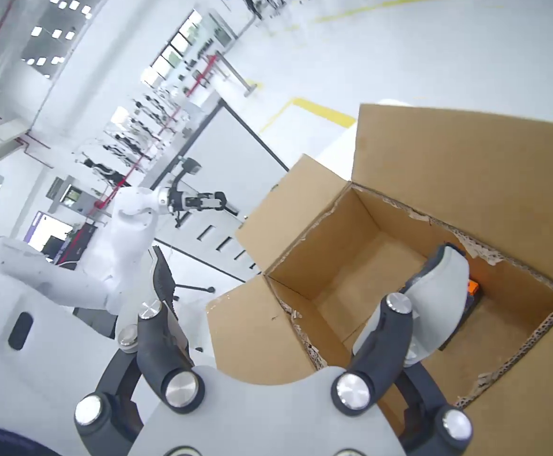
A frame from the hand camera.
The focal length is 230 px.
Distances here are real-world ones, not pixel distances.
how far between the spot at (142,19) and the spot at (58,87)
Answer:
roughly 198 cm
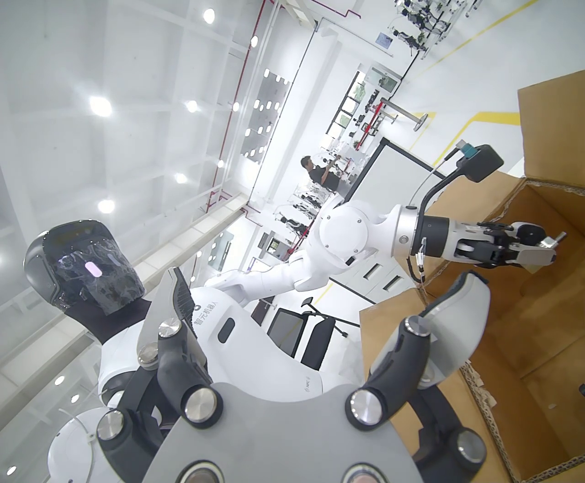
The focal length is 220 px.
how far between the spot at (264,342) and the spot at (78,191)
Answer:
roughly 414 cm
